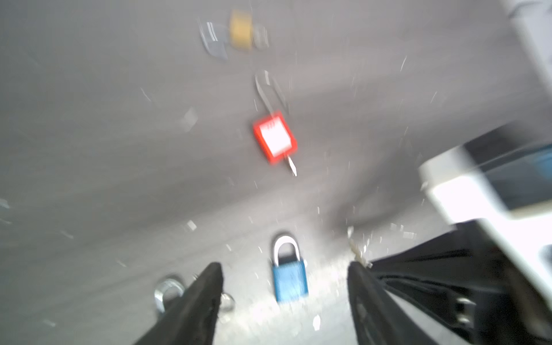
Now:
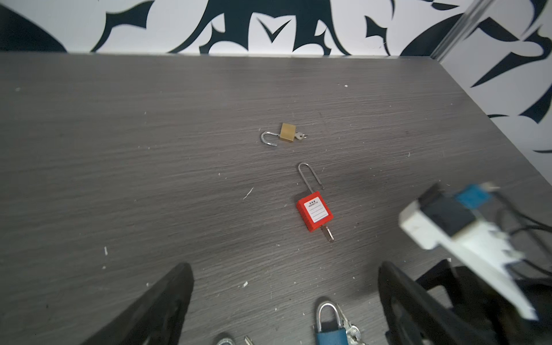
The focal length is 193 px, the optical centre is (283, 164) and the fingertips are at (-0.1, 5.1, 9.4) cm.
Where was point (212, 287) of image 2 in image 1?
[153, 231]
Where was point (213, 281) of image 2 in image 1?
[153, 224]
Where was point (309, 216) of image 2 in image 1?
[267, 145]
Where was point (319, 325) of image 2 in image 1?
[276, 257]
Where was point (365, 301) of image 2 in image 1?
[328, 232]
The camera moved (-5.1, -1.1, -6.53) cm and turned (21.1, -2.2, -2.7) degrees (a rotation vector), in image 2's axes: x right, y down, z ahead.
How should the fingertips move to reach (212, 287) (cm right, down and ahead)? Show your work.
Match in image 1: (153, 231)
Lens distortion: small
Corrected for the turn = (153, 231) rotated by (-21.1, 2.2, 2.7) degrees = (131, 315)
Disparity in x = 131 - 212 = -81 px
Pixels from centre = 131 - 283 = -152 px
Depth = (focal length · move right - pixels from centre · move ahead) / disparity = (193 · (-5.1) - (-152) · (-6.53)) / (-81) = (-984.3 - 992.56) / (-81) = -1976.86 / (-81) = 24.4 cm
Right of the camera ≈ -9.0 cm
Down from the camera ≈ 14.5 cm
Offset = (right, down, depth) - fingertips = (-9.0, 14.5, 24.4) - (-0.1, 5.1, 9.4) = (-8.9, 9.4, 15.0) cm
Between the fingers? no
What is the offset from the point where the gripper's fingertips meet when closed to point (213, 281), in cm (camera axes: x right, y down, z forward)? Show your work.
Match in image 1: (153, 224)
Lens distortion: small
Corrected for the turn = (153, 224) rotated by (-21.1, 2.2, 2.7) degrees = (133, 305)
Disparity in x = 133 - 213 = -80 px
Pixels from centre = 133 - 283 = -150 px
Depth = (focal length · move right - pixels from centre · move ahead) / disparity = (193 · (-5.1) - (-150) · (-6.53)) / (-80) = (-984.3 - 979.5) / (-80) = -1963.8 / (-80) = 24.5 cm
Right of the camera ≈ -8.9 cm
Down from the camera ≈ 13.9 cm
Offset = (right, down, depth) - fingertips = (-8.9, 13.9, 24.5) - (-0.1, 5.1, 9.4) = (-8.8, 8.8, 15.1) cm
Between the fingers? no
